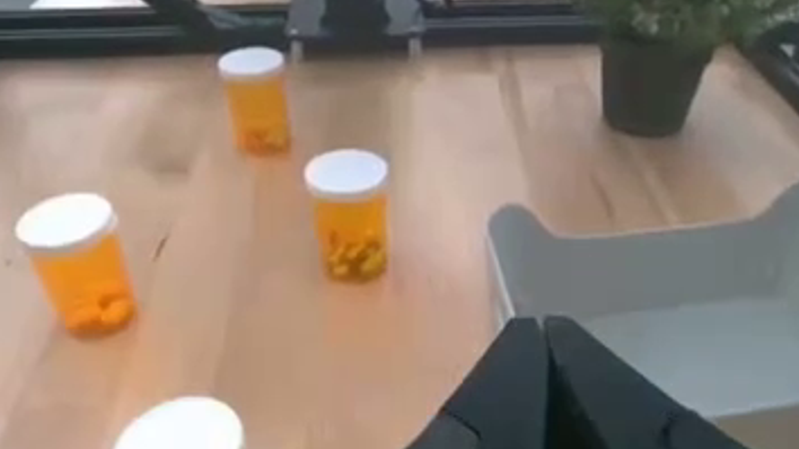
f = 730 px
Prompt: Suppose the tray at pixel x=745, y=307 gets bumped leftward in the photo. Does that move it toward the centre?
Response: yes

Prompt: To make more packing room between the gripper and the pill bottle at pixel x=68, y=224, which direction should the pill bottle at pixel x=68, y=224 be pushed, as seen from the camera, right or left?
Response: left

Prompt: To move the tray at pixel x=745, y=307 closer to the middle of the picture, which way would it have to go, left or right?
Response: left

